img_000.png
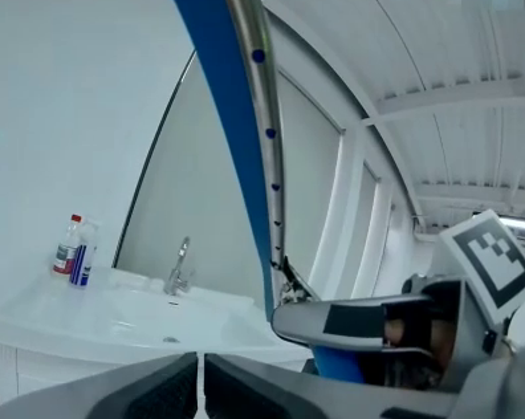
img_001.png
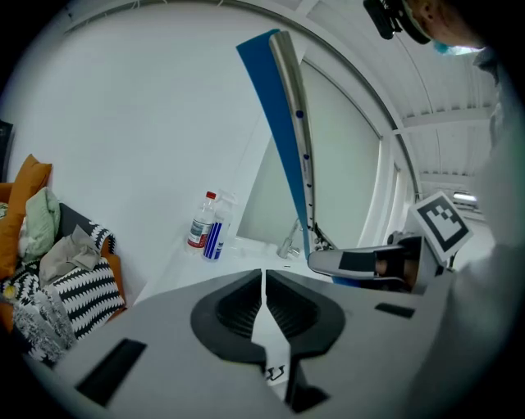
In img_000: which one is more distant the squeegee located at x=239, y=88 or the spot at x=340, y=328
Comparing how far the squeegee located at x=239, y=88 and the spot at x=340, y=328 are from the camera, the farther is the spot at x=340, y=328.
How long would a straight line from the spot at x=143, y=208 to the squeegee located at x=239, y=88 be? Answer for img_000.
From the spot at x=143, y=208 to the squeegee located at x=239, y=88 it is 1011 millimetres.
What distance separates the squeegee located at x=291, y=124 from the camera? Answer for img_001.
The image puts the squeegee located at x=291, y=124 at a depth of 59 millimetres.
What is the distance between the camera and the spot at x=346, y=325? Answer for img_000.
The spot at x=346, y=325 appears at a camera distance of 112 millimetres.
